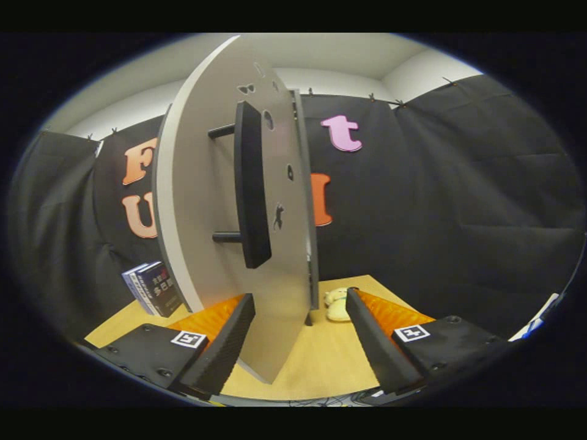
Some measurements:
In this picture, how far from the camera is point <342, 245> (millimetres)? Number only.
1031

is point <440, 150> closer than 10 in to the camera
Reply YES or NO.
NO

